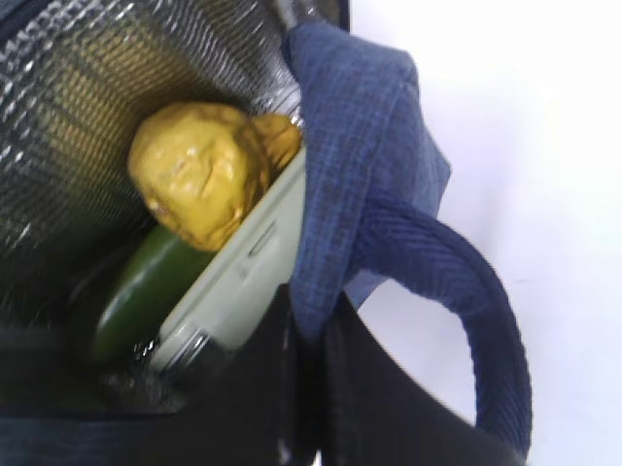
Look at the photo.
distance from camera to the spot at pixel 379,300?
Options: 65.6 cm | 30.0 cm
30.0 cm
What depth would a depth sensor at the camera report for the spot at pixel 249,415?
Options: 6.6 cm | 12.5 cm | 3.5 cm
6.6 cm
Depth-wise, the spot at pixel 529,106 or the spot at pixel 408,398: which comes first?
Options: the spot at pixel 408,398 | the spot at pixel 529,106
the spot at pixel 408,398
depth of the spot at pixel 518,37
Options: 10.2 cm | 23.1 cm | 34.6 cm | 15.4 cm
34.6 cm
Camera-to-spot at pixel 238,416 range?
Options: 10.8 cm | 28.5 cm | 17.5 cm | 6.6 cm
6.6 cm
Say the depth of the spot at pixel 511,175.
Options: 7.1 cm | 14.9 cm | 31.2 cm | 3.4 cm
31.2 cm
